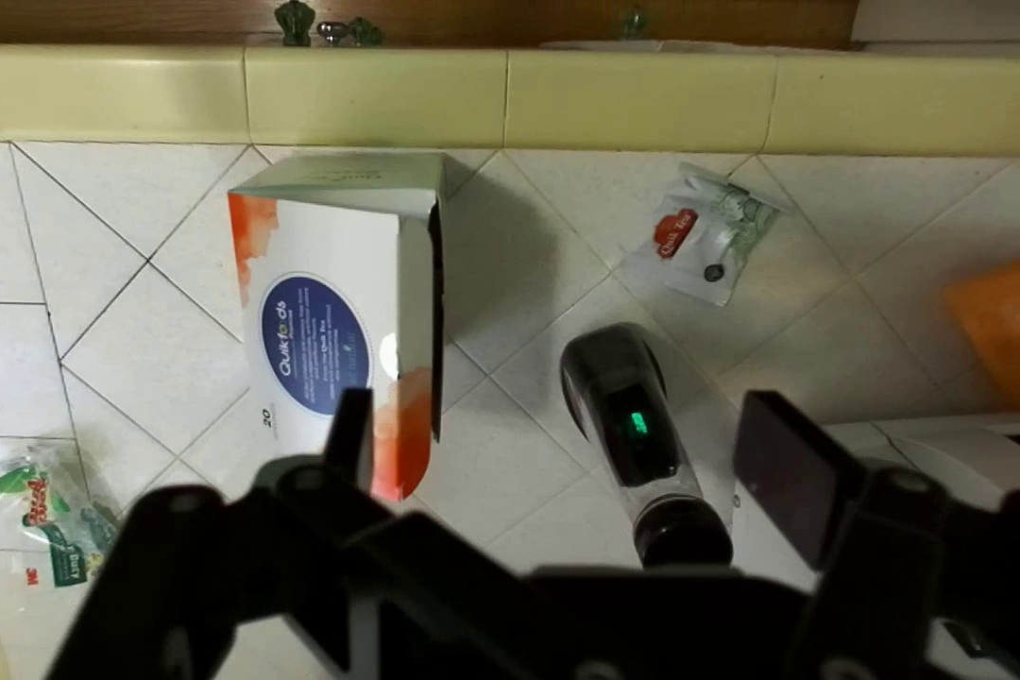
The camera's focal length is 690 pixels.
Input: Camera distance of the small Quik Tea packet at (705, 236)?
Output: ~427 millimeters
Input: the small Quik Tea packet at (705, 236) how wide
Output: ~66 millimeters
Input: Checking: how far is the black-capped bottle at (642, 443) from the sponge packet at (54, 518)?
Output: ~422 millimeters
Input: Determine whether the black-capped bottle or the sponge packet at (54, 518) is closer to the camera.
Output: The black-capped bottle
